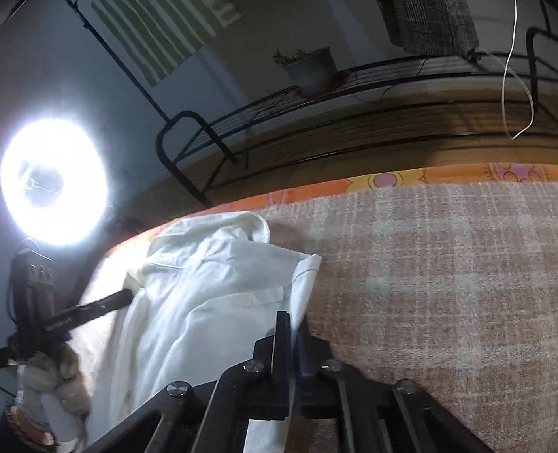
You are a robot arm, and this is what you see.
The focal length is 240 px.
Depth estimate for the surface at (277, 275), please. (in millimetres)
Estimated at 160 mm.
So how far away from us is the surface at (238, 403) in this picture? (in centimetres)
It's about 5.6 cm away.
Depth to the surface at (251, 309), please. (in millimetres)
The depth is 150 mm.
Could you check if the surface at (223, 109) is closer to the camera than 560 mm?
No
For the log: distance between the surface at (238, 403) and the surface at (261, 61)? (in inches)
Around 53.7 in, point to point.
